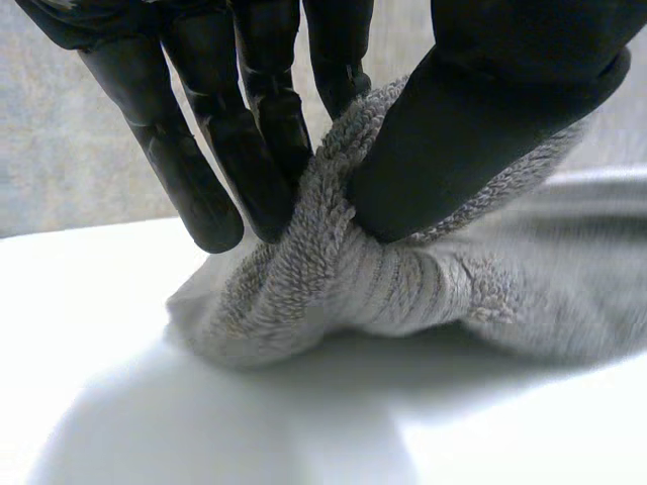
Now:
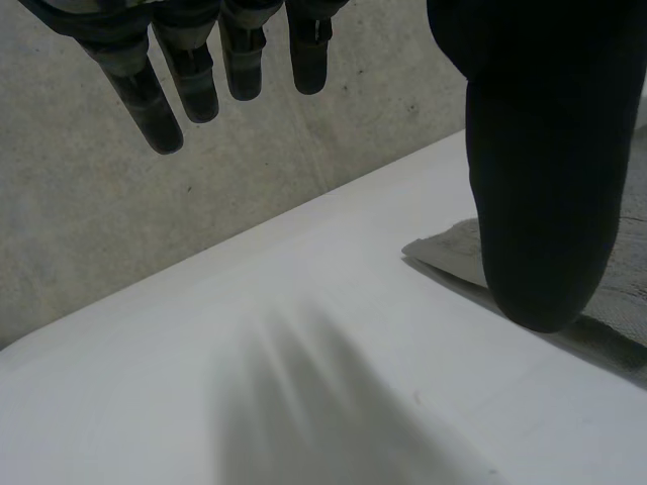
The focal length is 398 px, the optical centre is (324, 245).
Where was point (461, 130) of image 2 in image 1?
hidden
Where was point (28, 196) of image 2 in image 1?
[77, 93]
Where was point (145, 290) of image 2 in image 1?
[158, 227]
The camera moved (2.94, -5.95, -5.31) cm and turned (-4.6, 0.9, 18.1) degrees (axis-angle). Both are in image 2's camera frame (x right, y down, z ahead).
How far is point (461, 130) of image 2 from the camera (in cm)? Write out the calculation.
Match in image 1: hidden, so can't triangulate
Depth ≈ 77.2 cm
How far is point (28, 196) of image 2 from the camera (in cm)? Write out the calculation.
Match in image 1: (77, 93)
Lens distortion: small
Without the rotation = (77, 93) rotated by (4.6, -0.9, -18.1) degrees = (20, 144)
Shift in y = 144 − 196 = -52 px
Pixels from centre = 144 − 245 = -101 px
Depth = (focal length × move down − pixels from centre × move ahead) / shift = (398 × (-5.95) − (-101) × (-5.31)) / (-52) = (-2368.1 − 536.31) / (-52) = -2904.41 / (-52) = 55.9 cm
